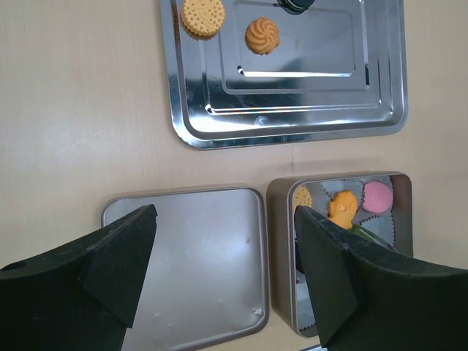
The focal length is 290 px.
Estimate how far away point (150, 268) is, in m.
0.32
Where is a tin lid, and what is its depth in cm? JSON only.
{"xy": [205, 255], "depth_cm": 33.6}
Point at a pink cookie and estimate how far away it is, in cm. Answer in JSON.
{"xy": [378, 196], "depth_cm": 38.9}
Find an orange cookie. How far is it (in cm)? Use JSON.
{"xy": [341, 207], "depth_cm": 35.2}
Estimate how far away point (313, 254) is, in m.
0.12
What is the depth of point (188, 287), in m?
0.33
